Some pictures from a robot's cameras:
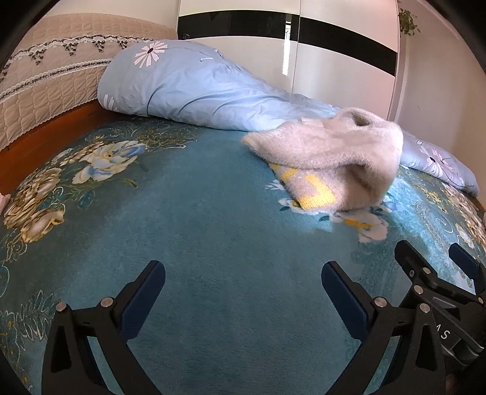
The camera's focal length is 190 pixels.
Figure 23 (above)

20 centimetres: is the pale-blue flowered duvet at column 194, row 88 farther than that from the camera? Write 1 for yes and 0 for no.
1

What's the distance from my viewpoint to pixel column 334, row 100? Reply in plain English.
The image puts pixel column 334, row 100 at a depth of 130 centimetres.

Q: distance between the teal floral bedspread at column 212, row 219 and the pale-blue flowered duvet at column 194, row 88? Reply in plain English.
The straight-line distance between the teal floral bedspread at column 212, row 219 and the pale-blue flowered duvet at column 194, row 88 is 45 centimetres.

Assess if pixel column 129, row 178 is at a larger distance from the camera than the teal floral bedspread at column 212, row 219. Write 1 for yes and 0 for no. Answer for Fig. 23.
1

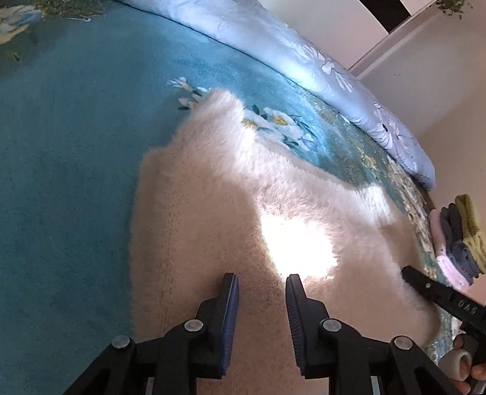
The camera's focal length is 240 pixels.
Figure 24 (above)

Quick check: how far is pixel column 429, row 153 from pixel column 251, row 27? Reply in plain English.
As the crow flies, pixel column 429, row 153 to pixel column 251, row 27 is 240 centimetres.

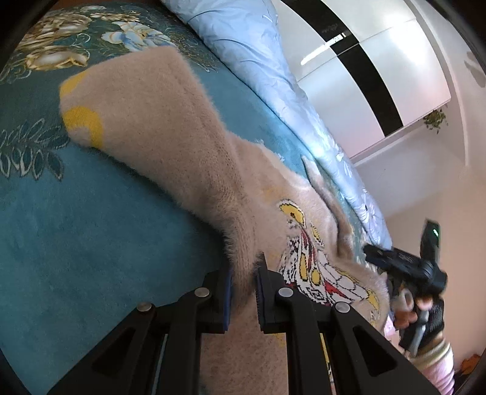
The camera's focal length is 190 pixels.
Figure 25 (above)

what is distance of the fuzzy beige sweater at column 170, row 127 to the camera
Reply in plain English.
The fuzzy beige sweater at column 170, row 127 appears at a camera distance of 12 centimetres.

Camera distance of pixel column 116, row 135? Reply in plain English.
Looking through the camera, pixel column 116, row 135 is about 11 centimetres away.

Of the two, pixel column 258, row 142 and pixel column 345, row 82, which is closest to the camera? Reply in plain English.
Of pixel column 258, row 142 and pixel column 345, row 82, nearest the camera position is pixel column 258, row 142.

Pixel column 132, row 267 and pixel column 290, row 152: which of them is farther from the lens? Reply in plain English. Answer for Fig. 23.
Measured from the camera, the farther of pixel column 132, row 267 and pixel column 290, row 152 is pixel column 290, row 152.

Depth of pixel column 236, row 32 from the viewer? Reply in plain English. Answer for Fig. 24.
The z-distance from the camera to pixel column 236, row 32 is 42 centimetres.

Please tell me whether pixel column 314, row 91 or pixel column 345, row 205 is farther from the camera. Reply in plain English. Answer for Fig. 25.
Looking at pixel column 314, row 91 and pixel column 345, row 205, the one further back is pixel column 314, row 91.

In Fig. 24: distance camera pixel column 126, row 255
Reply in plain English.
From the lens, pixel column 126, row 255 is about 13 centimetres away.

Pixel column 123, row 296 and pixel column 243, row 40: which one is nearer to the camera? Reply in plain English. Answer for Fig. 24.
Between pixel column 123, row 296 and pixel column 243, row 40, the one closer to the camera is pixel column 123, row 296.

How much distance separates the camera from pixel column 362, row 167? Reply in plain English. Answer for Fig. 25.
Pixel column 362, row 167 appears at a camera distance of 295 centimetres.

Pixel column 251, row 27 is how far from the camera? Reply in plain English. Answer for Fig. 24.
Looking through the camera, pixel column 251, row 27 is about 44 centimetres away.

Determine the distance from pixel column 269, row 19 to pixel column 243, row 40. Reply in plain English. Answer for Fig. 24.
The straight-line distance between pixel column 269, row 19 and pixel column 243, row 40 is 33 centimetres.

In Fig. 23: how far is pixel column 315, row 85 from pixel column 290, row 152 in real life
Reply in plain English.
From pixel column 290, row 152 to pixel column 315, row 85 it is 149 centimetres.

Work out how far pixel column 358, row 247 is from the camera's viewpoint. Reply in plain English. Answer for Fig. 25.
From where the picture was taken, pixel column 358, row 247 is about 58 centimetres away.

